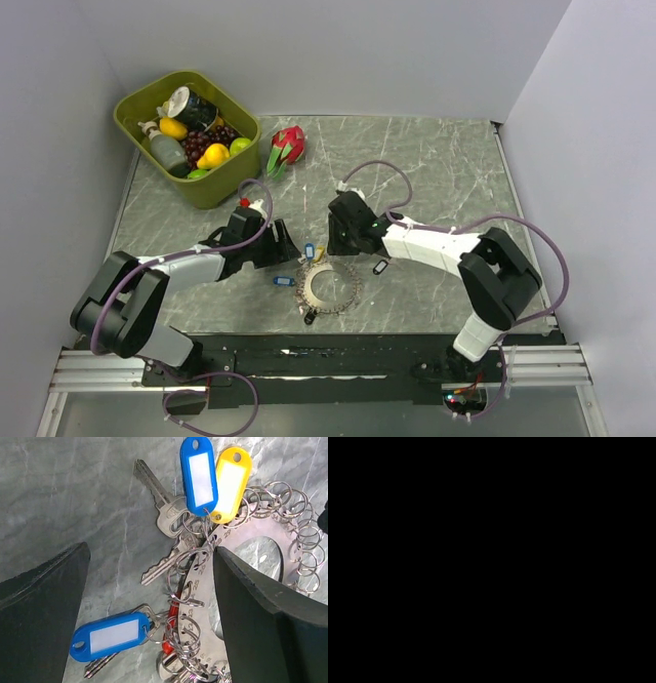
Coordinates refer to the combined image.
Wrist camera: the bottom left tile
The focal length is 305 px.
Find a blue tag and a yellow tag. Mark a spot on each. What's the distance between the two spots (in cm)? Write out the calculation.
Blue tag: at (198, 475), depth ≈ 17.6 cm
Yellow tag: at (231, 484), depth ≈ 19.0 cm
Offset across the image ≈ 2.2 cm
Depth offset = 19.0 − 17.6 = 1.4 cm
Straight-line distance = √(offset across the image² + depth offset²) = √(2.2² + 1.4²) = 2.6 cm
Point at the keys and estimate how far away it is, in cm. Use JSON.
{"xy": [164, 521], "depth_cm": 17.7}
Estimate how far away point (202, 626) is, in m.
0.219
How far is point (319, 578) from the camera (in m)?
0.304
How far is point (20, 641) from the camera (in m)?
0.080
